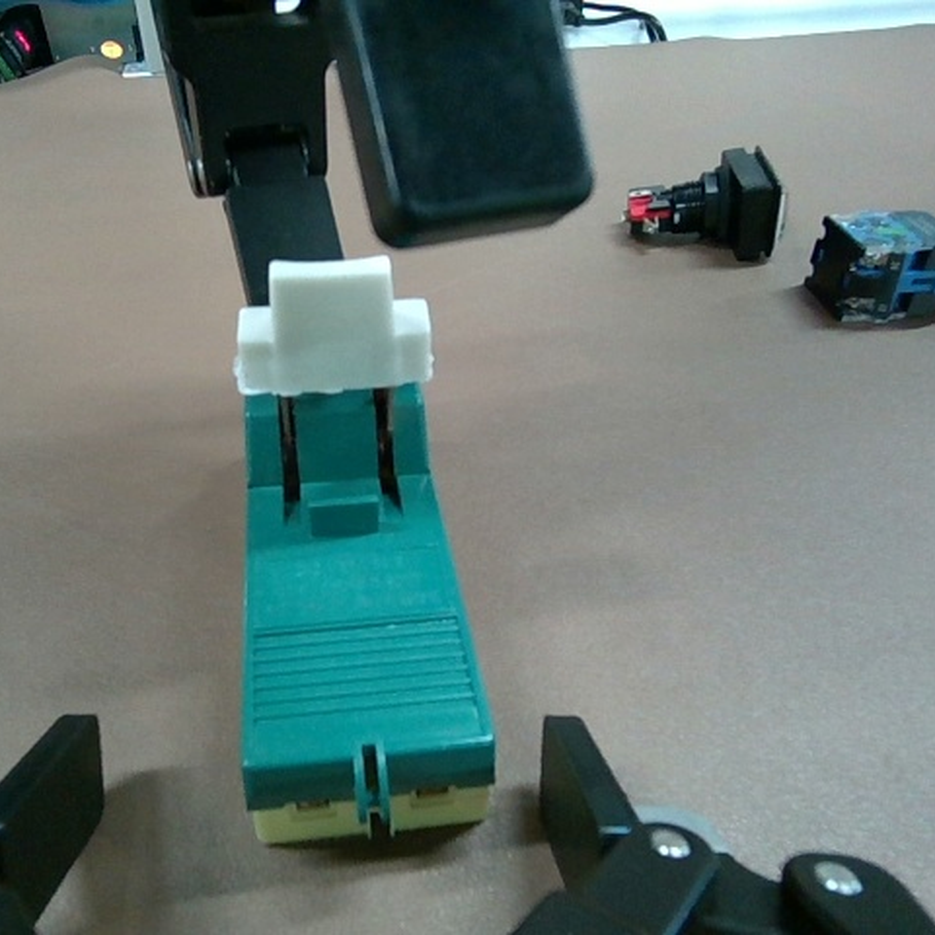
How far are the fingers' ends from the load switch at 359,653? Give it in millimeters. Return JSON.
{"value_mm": 38}
